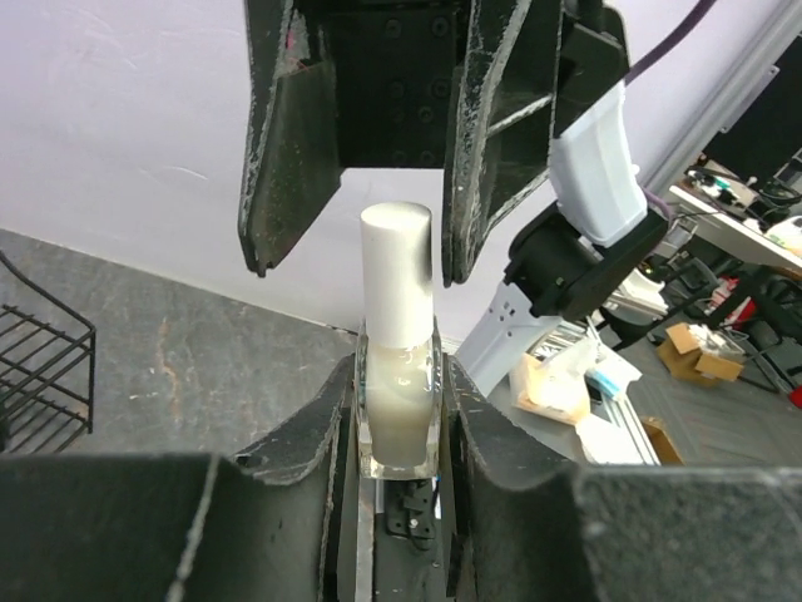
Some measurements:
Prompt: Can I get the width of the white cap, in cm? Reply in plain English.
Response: The width of the white cap is 1.5cm.

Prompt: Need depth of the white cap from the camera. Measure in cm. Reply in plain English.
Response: The range from the camera to the white cap is 9.9cm.

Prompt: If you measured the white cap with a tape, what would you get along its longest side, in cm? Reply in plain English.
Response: End to end, the white cap spans about 3.2cm.

